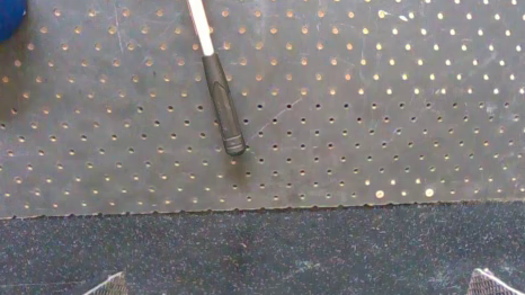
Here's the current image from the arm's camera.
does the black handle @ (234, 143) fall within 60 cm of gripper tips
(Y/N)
Y.
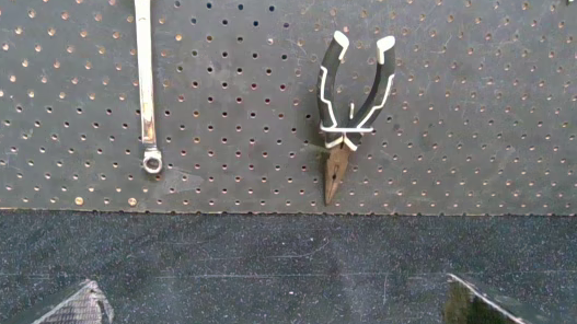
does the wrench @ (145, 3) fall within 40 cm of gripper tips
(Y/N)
Y.
